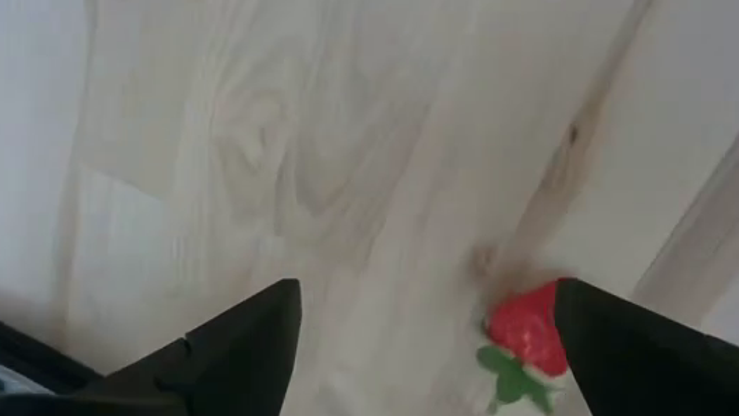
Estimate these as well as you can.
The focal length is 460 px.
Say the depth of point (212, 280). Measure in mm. 213 millimetres
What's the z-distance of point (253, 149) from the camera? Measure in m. 0.187 metres
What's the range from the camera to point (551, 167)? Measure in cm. 15.7 centimetres
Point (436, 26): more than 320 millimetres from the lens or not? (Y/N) N
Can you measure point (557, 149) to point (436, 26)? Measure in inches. 2.3 inches
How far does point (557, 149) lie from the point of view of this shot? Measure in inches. 6.1 inches
